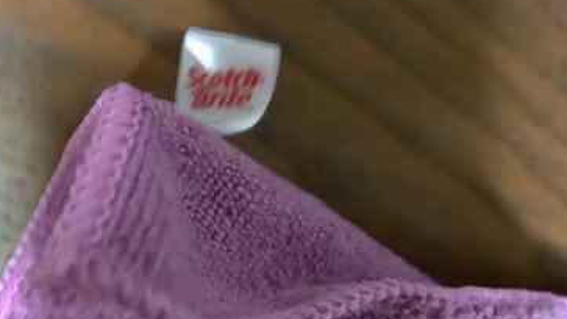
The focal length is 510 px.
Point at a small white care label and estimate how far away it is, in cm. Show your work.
Position in the image: (228, 63)
Edge pixels: (178, 74), (272, 92)
Size in the image = √((272 - 178)² + (92 - 74)²) = 96 px
Actual size ≈ 2.1 cm
Depth = focal length × actual size / size in the image = 510 × 2.1 / 96 = 11.2 cm
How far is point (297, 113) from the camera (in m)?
0.12
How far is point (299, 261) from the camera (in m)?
0.10
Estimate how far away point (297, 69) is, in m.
0.11
